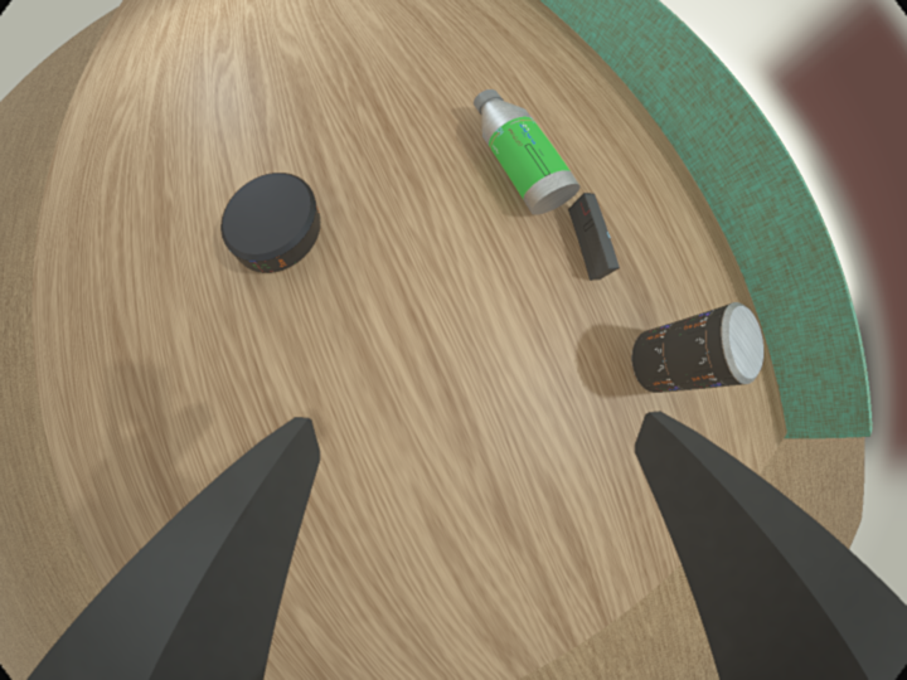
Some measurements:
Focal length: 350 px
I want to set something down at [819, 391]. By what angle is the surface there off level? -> 90°.
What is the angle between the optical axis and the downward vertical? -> 15°.
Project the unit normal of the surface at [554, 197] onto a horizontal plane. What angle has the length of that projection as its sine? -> 90°.
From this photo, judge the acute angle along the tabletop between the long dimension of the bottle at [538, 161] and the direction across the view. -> 63°.
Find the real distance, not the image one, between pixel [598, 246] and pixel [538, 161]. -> 3.7 inches.
